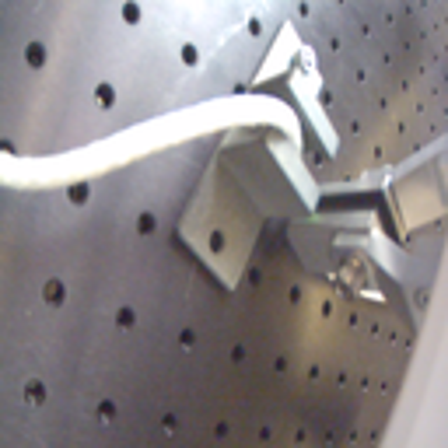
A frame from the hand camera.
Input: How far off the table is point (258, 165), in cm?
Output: 1.8 cm
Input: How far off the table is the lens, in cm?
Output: 11.4 cm
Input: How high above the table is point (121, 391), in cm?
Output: 0.0 cm
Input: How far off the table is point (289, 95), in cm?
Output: 2.6 cm
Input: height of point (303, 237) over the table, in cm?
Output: 2.2 cm
